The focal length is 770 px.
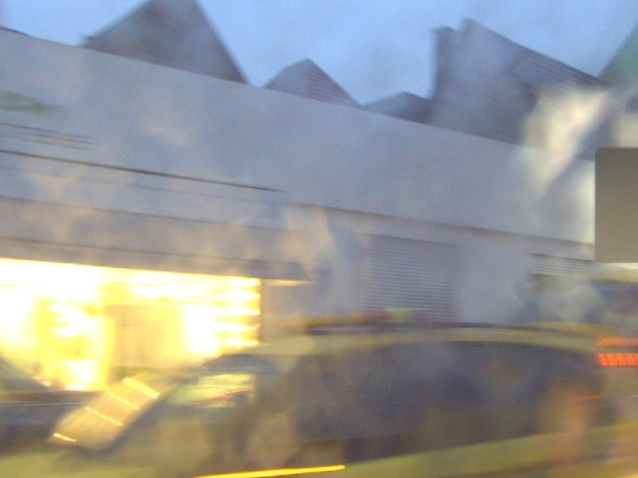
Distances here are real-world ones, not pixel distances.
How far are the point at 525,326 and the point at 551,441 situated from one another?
61 centimetres

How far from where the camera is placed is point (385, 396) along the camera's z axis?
361cm

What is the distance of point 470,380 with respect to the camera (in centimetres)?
386

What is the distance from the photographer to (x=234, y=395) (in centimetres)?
308

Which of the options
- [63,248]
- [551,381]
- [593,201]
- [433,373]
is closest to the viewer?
[433,373]

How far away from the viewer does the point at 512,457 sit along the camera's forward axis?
3.67 meters

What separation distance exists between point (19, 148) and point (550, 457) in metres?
7.29

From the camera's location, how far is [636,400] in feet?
14.4

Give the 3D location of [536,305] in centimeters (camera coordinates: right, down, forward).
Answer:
(117, 34, 413)

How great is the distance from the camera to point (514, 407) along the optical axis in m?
3.94

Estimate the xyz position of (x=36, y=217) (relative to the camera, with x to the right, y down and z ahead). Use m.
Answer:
(-2.95, -0.20, 8.18)

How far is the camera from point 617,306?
14.7ft

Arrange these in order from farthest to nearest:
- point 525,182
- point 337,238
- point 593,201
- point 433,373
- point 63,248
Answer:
point 593,201 → point 525,182 → point 337,238 → point 63,248 → point 433,373

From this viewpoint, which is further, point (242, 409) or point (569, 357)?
point (569, 357)

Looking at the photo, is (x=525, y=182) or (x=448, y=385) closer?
(x=448, y=385)

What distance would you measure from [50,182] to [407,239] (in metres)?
5.65

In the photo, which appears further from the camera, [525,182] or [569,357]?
[525,182]

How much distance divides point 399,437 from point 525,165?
1079cm

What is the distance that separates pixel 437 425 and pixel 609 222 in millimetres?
11964

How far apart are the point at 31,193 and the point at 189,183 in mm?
2035

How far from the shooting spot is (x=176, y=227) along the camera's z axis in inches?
354

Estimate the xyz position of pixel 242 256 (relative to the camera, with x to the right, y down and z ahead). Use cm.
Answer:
(-92, 21, 933)

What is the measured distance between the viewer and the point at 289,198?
1092cm
